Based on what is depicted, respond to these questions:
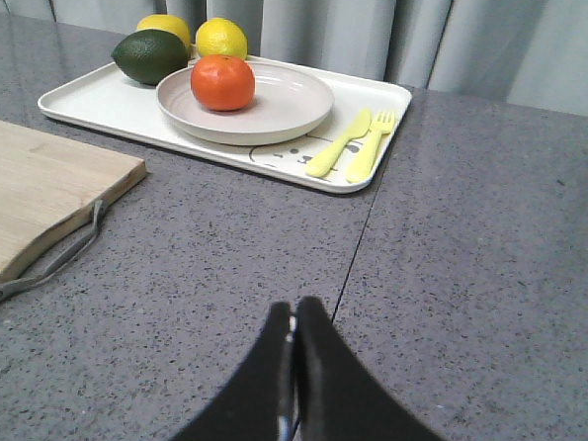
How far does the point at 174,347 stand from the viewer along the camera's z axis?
302mm

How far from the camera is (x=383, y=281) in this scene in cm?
36.0

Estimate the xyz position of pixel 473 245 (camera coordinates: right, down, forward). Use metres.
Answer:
(0.147, 0.020, 0.401)

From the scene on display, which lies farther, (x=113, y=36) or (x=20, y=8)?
(x=20, y=8)

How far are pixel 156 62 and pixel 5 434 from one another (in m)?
0.435

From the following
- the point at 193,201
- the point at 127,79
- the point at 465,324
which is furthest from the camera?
the point at 127,79

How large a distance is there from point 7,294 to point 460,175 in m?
0.401

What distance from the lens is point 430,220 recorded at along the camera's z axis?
1.391 ft

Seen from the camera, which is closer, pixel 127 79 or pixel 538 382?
pixel 538 382

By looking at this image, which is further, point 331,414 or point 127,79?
point 127,79

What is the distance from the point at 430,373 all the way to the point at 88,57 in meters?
0.614

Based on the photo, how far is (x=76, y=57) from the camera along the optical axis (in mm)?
671

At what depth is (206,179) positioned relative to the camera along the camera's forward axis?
17.81 inches

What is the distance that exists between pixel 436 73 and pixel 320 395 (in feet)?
2.152

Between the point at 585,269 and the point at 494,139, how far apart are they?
213 mm

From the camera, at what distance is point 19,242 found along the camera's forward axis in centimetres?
34.5

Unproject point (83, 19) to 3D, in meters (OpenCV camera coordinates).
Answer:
(-0.340, -0.325, 0.780)

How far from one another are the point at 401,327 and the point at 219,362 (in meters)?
0.120

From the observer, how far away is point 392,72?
0.690 metres

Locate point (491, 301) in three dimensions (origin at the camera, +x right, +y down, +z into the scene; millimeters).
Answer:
(141, 57, 352)

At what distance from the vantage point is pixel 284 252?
0.378m

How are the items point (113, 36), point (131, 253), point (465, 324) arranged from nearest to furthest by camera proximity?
point (465, 324), point (131, 253), point (113, 36)

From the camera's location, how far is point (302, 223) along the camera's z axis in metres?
0.408
